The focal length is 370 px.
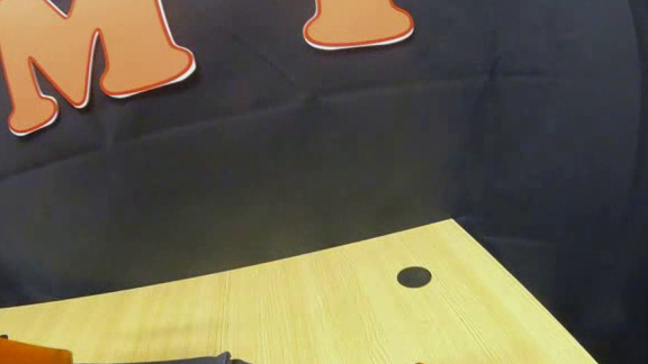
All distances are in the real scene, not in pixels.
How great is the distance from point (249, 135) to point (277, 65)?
132 millimetres

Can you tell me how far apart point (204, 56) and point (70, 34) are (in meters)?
0.231

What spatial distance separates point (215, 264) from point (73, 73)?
0.481 metres

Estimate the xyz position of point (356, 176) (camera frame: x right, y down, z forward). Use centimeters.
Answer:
(5.5, -1.0, 61.8)

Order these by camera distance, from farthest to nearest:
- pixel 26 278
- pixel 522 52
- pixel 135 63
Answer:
pixel 26 278 → pixel 522 52 → pixel 135 63

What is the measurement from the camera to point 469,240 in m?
0.622

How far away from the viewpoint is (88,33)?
0.421 m

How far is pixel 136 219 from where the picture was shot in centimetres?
59.2

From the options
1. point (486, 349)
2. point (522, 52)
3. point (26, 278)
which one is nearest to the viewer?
point (486, 349)

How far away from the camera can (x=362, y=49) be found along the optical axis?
0.516m

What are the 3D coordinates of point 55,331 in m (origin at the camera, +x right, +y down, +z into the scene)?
(-0.560, 0.336, 0.533)

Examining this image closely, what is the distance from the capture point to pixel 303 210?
2.088 feet

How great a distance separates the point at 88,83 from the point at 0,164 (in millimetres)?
282

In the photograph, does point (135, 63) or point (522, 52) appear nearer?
point (135, 63)

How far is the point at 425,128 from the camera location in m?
0.592

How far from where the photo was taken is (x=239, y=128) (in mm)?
547

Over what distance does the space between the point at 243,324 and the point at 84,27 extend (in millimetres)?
591

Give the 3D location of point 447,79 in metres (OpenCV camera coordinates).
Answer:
(0.203, -0.197, 0.553)

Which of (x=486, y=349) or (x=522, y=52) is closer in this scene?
(x=486, y=349)

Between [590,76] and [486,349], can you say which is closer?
[486,349]

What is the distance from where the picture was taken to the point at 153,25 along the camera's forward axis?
44.2cm

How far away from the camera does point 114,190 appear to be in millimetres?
559

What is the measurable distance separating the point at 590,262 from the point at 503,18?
0.653m
